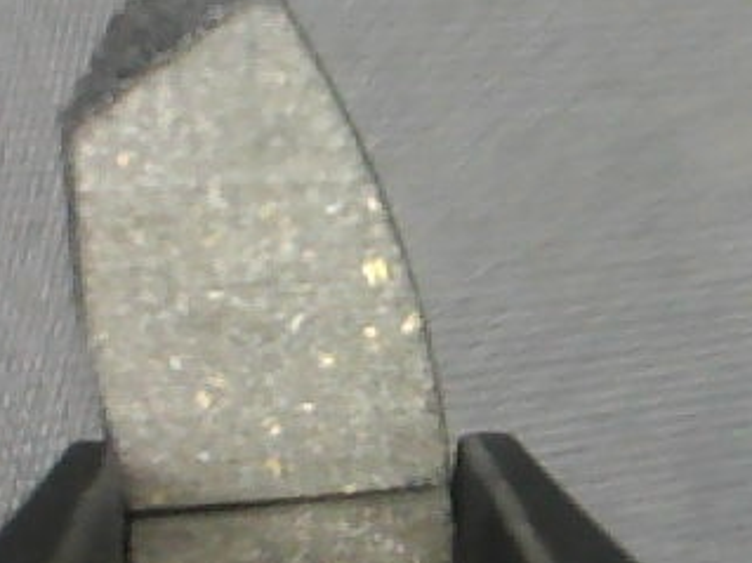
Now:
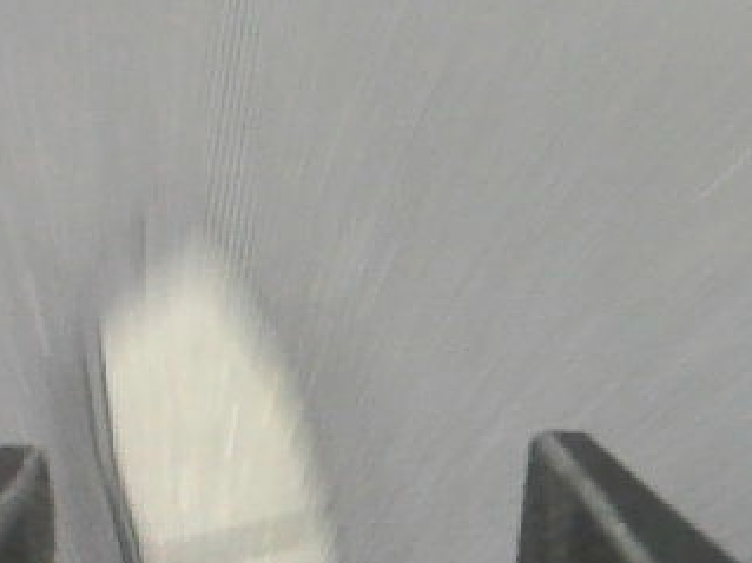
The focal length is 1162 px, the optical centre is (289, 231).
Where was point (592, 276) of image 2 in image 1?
[697, 98]
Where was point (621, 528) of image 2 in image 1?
on the gripper
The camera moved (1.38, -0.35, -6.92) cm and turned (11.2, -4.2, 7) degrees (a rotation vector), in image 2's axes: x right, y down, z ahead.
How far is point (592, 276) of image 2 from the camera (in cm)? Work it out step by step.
In image 1: (697, 98)
Lens distortion: small
Corrected for the turn = (697, 98) rotated by (-11.2, 4.2, -7) degrees = (786, 270)
Parallax in x = 786 − 592 = 194 px
Pixels from centre = 786 − 289 = 497 px
Depth = (focal length × move right − pixels from centre × move ahead) ÷ parallax = (1162 × 1.38 − 497 × (-6.92)) ÷ 194 = (1603.56 − (-3439.24)) ÷ 194 = 5042.8 ÷ 194 = 26.0 cm
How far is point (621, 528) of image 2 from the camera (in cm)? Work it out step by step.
In image 1: it moves with the camera, so can't triangulate
Depth ≈ 9.9 cm
